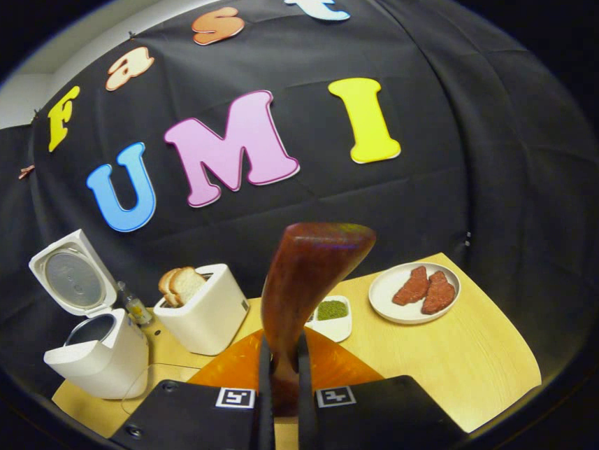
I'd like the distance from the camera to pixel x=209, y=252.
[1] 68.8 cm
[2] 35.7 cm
[1] 68.8 cm
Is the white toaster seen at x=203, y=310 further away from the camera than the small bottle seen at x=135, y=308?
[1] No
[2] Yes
[1] No
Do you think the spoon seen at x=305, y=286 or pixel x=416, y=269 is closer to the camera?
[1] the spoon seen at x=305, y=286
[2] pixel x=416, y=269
[1] the spoon seen at x=305, y=286
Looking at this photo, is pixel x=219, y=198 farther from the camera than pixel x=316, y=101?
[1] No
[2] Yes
[2] Yes
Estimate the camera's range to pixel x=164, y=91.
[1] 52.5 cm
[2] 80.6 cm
[1] 52.5 cm
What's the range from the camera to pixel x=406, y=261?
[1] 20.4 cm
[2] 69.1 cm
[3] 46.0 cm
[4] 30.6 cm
[2] 69.1 cm
